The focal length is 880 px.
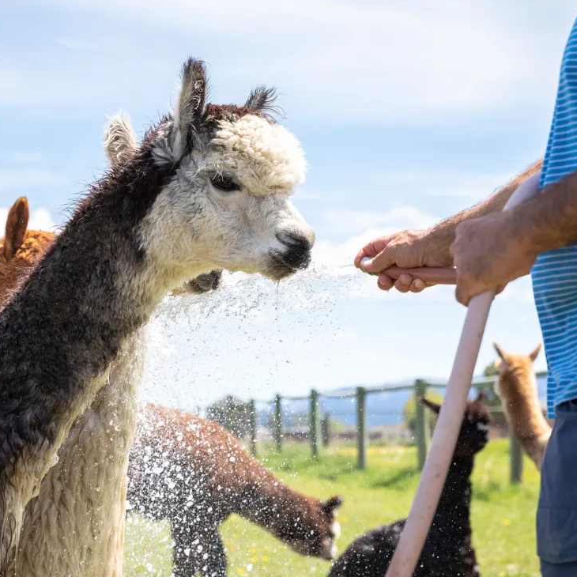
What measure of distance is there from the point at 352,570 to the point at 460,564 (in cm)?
76

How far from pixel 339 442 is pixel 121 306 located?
12.2 meters

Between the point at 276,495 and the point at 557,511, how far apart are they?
5.61 meters

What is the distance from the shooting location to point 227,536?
8007 mm

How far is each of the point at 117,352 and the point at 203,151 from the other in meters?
0.70

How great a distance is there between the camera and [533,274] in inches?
67.5

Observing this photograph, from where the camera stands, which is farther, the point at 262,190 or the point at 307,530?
the point at 307,530

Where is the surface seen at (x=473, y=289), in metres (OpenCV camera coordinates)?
(0.35, 0.00, 1.69)

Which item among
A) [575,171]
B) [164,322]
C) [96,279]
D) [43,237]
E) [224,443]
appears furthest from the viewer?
[224,443]

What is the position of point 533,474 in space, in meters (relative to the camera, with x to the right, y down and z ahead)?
(3.56, 2.70, 12.84)

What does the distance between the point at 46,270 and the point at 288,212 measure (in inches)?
31.9

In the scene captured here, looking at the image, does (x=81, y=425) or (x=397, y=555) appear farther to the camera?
(x=81, y=425)

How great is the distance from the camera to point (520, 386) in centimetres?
704

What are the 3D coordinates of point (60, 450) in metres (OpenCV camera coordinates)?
(-0.79, 0.56, 3.06)

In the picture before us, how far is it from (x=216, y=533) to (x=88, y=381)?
3962 millimetres

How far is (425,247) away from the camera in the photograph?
2495 mm

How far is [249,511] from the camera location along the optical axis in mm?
6812

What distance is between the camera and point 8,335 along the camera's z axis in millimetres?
2752

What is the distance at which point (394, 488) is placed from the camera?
1250cm

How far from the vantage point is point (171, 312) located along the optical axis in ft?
11.2

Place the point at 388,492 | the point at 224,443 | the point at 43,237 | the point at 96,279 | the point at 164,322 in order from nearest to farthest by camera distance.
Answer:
the point at 96,279 < the point at 164,322 < the point at 43,237 < the point at 224,443 < the point at 388,492

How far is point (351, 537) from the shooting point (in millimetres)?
8811

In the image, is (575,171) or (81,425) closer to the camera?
(575,171)
